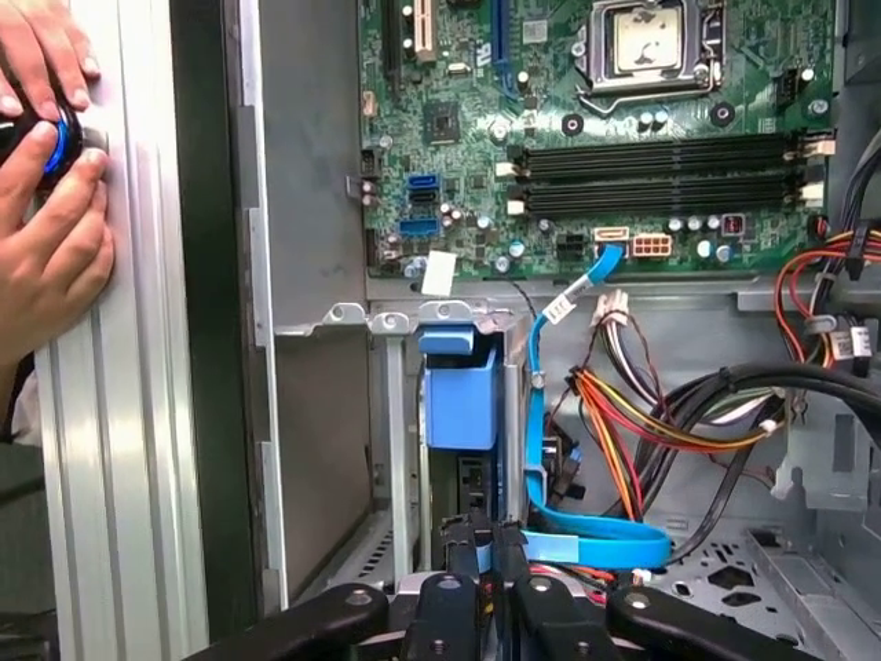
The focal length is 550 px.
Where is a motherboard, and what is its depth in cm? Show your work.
Pixel: (540, 131)
Edges: (362, 139), (833, 139)
Span in pixels = 833 − 362 = 471 px
Physical span ≈ 24.4 cm
Depth = focal length × physical span ÷ span in pixels = 550 × 24.4 ÷ 471 = 28.5 cm
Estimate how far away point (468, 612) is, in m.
0.101
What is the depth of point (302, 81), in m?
0.260
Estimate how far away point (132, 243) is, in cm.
38.3
